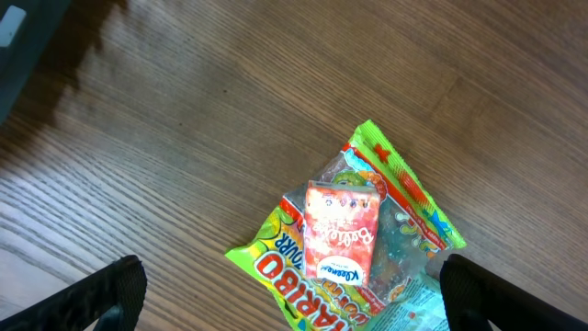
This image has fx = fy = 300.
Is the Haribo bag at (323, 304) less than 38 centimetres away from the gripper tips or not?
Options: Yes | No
Yes

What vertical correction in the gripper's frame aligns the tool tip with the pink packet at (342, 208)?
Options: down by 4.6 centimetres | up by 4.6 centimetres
down by 4.6 centimetres

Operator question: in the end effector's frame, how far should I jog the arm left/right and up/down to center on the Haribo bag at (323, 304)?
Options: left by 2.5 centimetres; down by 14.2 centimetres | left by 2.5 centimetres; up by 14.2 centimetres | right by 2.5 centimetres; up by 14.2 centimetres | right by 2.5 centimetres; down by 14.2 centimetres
right by 2.5 centimetres; down by 14.2 centimetres

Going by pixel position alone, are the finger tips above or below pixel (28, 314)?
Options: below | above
above

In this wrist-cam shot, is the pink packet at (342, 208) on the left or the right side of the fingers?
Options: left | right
right

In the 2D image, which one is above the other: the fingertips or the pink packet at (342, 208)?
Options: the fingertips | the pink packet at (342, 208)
the pink packet at (342, 208)

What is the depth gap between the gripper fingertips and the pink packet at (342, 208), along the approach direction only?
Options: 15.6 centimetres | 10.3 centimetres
10.3 centimetres

